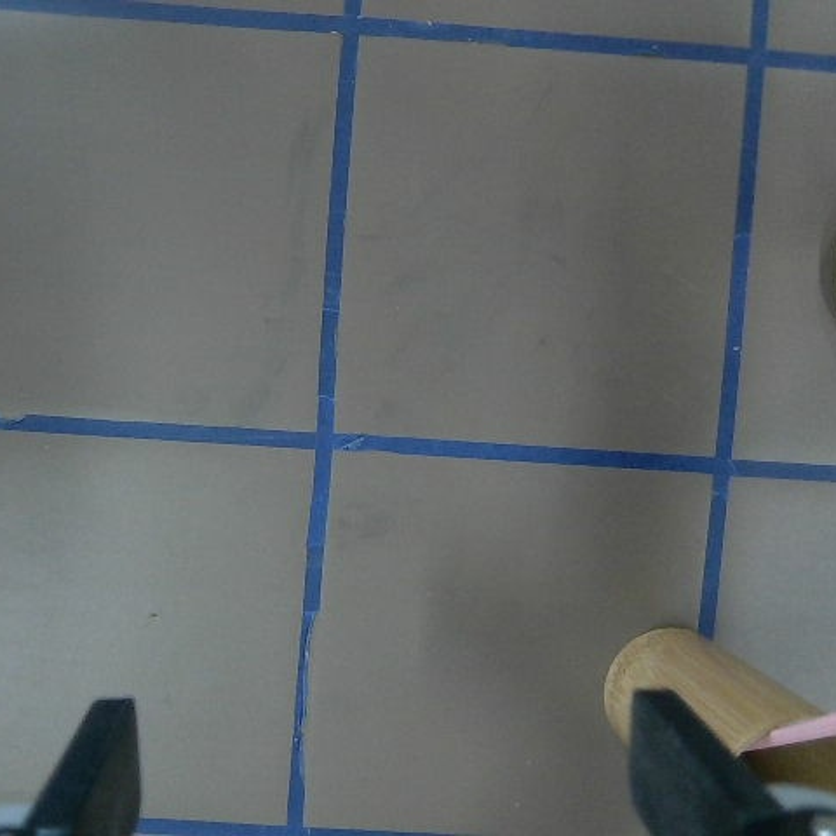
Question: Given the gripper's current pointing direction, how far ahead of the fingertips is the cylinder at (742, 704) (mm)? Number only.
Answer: 212

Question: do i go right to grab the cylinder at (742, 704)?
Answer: yes

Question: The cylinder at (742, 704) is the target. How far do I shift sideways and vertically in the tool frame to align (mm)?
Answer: 188 right, then 98 down

